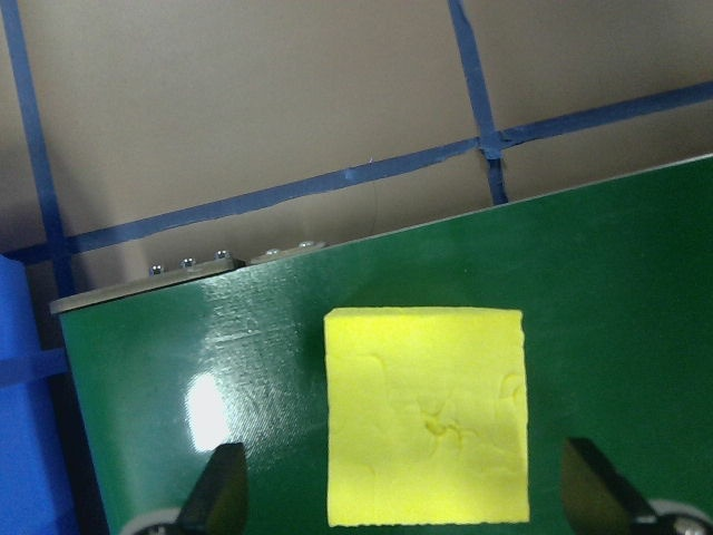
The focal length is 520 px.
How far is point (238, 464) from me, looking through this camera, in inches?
5.3 in
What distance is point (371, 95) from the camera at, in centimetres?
32.9 cm
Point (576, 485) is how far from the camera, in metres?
0.131 m
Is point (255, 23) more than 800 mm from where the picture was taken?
No
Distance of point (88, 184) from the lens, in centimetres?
33.7 cm
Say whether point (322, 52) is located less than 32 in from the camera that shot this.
Yes
